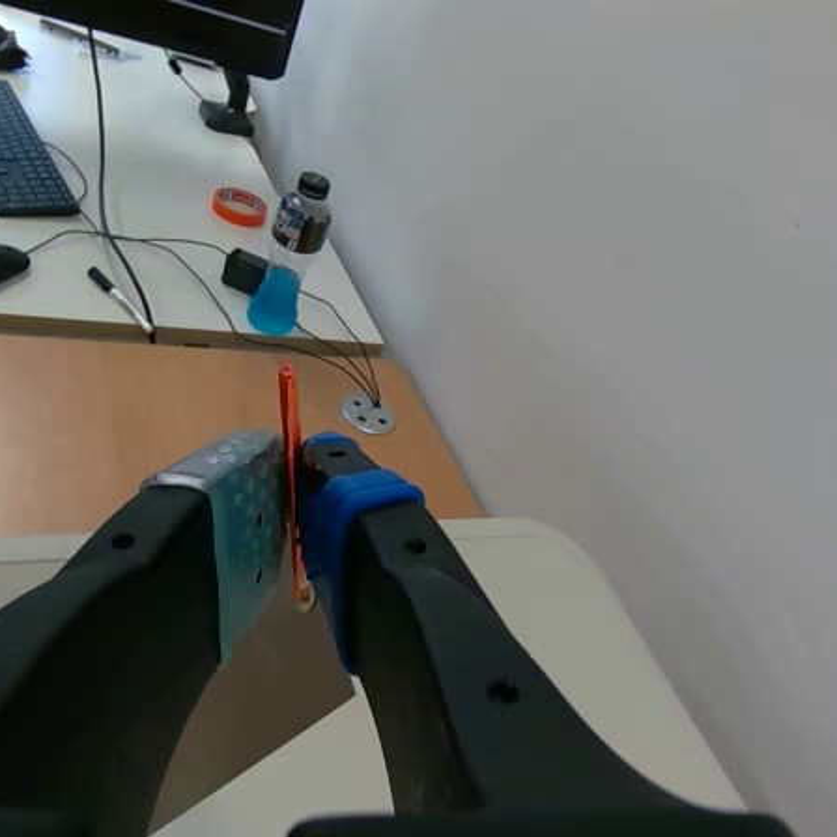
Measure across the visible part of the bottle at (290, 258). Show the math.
Physical size ≈ 22.5 cm
Edge pixels: (270, 332), (315, 174)
Size in the image = √((315 − 270)² + (332 − 174)²) = 164 px
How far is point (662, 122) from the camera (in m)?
0.688
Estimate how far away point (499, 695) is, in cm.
6.7
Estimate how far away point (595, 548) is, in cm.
77.2
